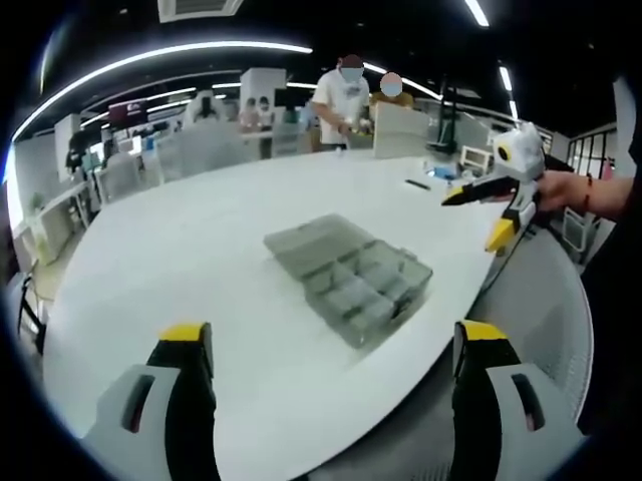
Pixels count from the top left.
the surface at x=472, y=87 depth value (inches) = 128
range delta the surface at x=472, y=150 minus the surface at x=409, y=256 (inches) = 29
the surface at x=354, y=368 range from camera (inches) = 8
